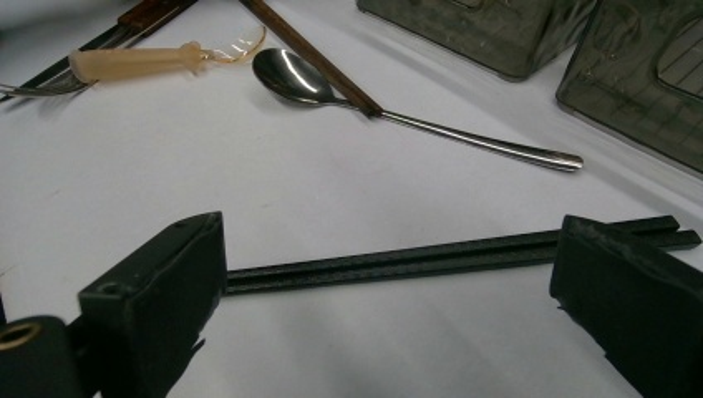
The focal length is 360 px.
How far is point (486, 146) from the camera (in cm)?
17.8
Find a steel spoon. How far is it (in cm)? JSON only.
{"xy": [289, 77], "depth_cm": 20.4}
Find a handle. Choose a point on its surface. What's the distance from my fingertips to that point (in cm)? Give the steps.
Where the fingertips would meet: pixel (379, 226), depth ≈ 11.2 cm
Handle: pixel (115, 63), depth ≈ 23.0 cm
Forward = object depth − fingertip depth = 23.0 − 11.2 = 11.8 cm
Right of the fingertips ≈ -16.0 cm
Down from the fingertips ≈ -9.6 cm
Straight-line distance = √(forward² + right² + down²) = √(11.8² + (-16.0)² + (-9.6)²) = 22.1 cm
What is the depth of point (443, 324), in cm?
12.9
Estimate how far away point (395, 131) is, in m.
0.19
